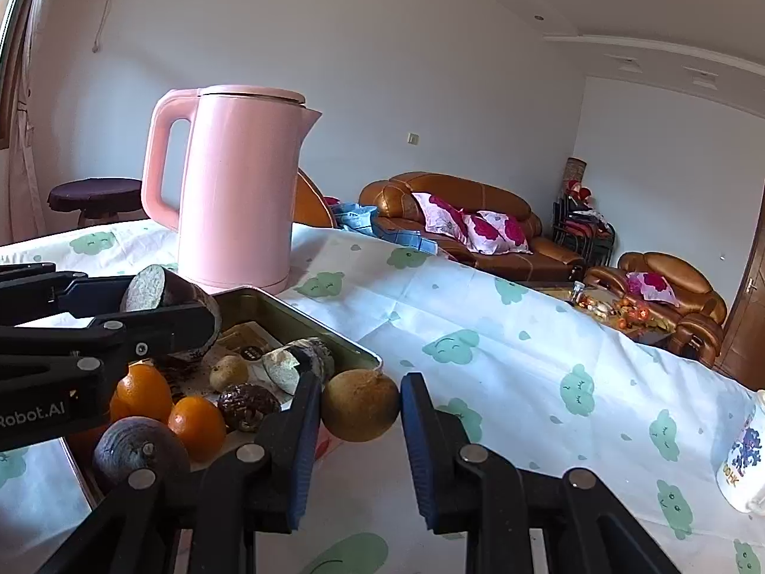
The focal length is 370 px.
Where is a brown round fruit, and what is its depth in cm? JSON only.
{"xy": [360, 405], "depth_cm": 11.0}
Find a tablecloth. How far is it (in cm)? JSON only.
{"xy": [502, 355], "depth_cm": 35.8}
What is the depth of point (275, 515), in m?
0.06
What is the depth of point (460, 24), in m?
2.54
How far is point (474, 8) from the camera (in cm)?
251.6
